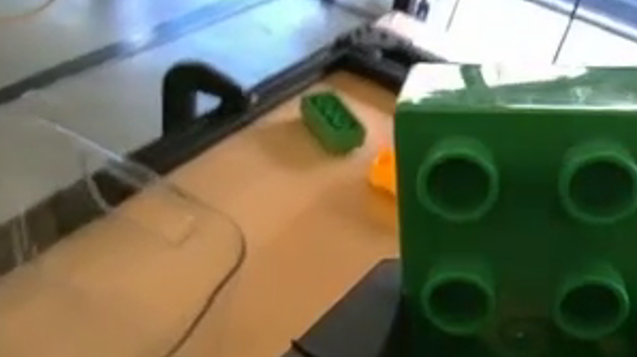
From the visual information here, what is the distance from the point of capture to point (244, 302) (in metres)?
0.463

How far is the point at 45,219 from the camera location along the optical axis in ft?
1.588

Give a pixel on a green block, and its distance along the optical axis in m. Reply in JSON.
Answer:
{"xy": [535, 281], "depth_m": 0.085}

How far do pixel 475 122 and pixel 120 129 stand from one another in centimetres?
207.6

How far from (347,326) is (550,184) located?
0.029 m

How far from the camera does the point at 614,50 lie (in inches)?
108.82

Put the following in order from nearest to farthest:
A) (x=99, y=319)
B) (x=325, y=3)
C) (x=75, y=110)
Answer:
1. (x=99, y=319)
2. (x=75, y=110)
3. (x=325, y=3)

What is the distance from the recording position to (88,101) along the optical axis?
7.102 ft

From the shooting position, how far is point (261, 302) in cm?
46.5

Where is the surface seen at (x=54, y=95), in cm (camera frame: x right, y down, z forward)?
(-74.3, -24.0, 217.3)

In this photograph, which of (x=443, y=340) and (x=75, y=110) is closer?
(x=443, y=340)

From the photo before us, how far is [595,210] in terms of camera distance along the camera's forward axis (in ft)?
0.254

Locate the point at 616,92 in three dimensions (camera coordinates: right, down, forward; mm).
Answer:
(36, -10, 79)

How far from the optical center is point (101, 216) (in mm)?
512

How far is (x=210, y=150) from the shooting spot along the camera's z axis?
0.590 metres

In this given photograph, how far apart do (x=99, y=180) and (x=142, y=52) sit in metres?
2.000

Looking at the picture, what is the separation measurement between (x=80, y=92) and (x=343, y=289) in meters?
1.884

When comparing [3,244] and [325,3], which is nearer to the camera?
[3,244]
